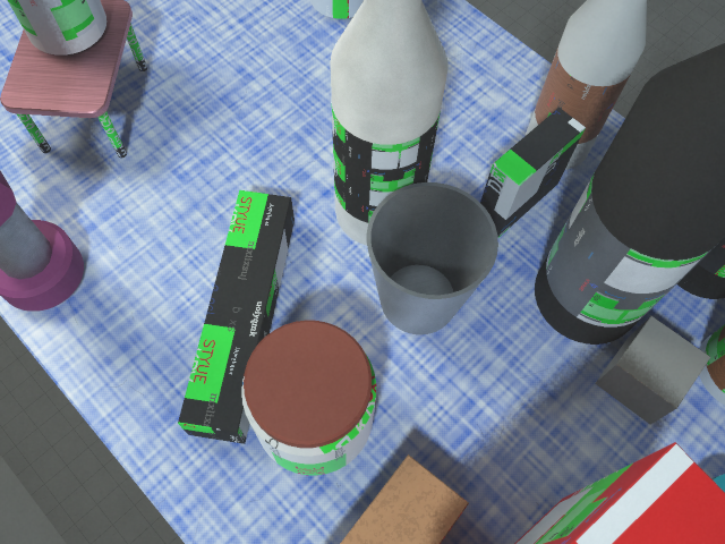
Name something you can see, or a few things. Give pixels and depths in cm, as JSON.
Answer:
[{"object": "box", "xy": [530, 169], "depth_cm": 54.4}, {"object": "jar", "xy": [309, 397], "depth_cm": 45.0}, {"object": "cup", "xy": [429, 254], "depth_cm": 58.4}, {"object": "block", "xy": [653, 371], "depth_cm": 51.4}]

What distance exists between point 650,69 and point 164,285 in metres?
1.319

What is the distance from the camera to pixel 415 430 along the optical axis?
0.544m

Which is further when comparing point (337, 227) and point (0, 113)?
point (0, 113)

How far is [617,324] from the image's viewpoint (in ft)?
1.756

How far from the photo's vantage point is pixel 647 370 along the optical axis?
51.5 centimetres

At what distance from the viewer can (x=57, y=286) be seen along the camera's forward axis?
0.559m

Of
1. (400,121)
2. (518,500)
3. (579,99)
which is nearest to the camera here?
(400,121)

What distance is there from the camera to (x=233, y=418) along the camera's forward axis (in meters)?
0.505

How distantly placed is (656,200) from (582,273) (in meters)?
0.112

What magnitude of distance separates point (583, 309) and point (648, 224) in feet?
0.423

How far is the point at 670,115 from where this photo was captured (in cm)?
36.5

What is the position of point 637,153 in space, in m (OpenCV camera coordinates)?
(0.150, -0.064, 0.387)

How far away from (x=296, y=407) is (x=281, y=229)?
6.80 inches

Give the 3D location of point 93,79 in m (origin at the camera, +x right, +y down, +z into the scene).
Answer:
(-0.222, -0.158, 0.586)

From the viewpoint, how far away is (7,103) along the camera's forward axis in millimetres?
574

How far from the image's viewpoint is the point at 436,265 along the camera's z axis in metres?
0.593

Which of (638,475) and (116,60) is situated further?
(116,60)
